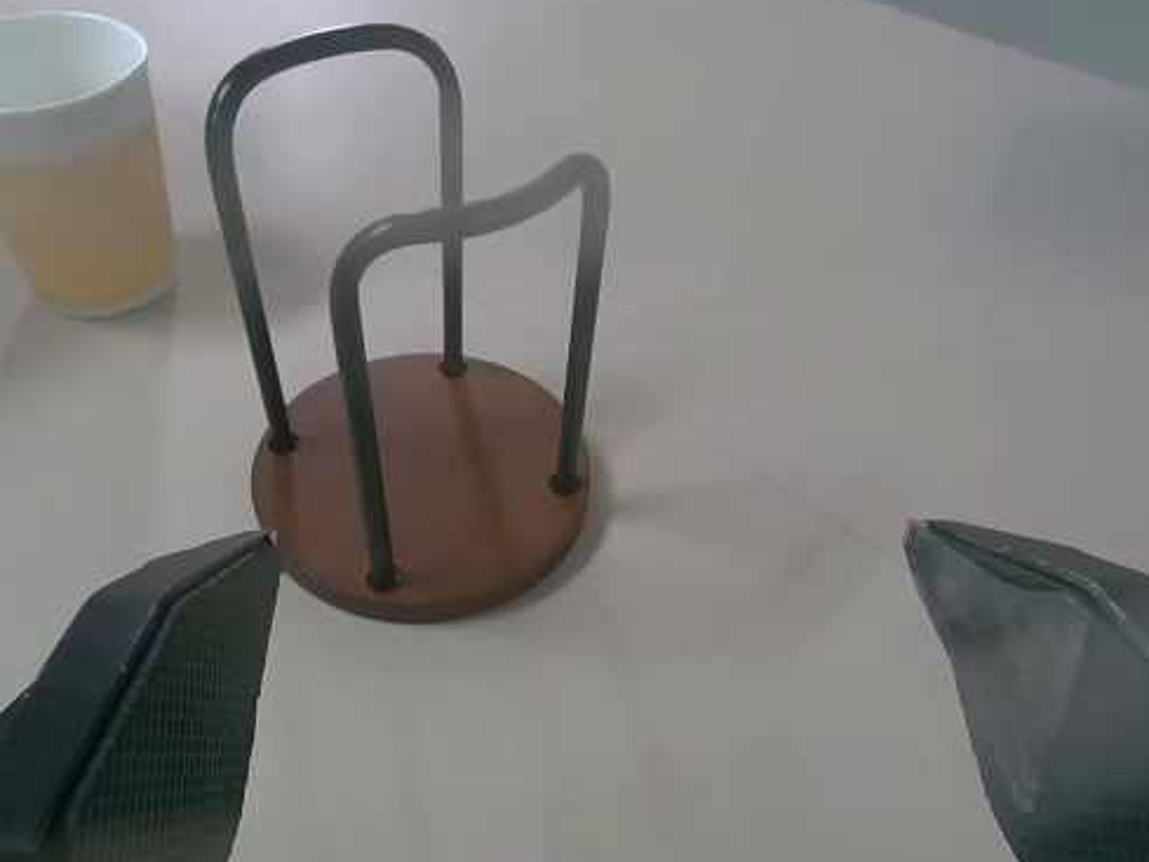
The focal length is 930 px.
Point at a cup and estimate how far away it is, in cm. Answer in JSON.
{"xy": [92, 156], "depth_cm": 30.0}
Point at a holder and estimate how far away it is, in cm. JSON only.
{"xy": [417, 503], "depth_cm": 28.3}
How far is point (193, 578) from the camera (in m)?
0.080
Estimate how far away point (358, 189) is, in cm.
41.1
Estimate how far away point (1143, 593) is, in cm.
7.2
